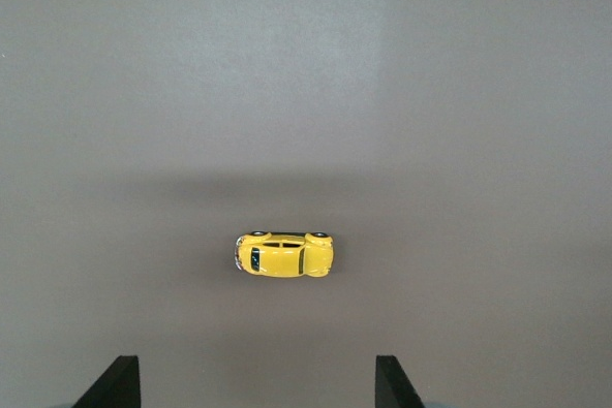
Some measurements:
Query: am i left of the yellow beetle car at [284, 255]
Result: yes
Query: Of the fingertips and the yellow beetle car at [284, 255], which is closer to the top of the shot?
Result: the yellow beetle car at [284, 255]
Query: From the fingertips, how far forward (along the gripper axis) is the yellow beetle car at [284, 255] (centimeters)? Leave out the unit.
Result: 25.9
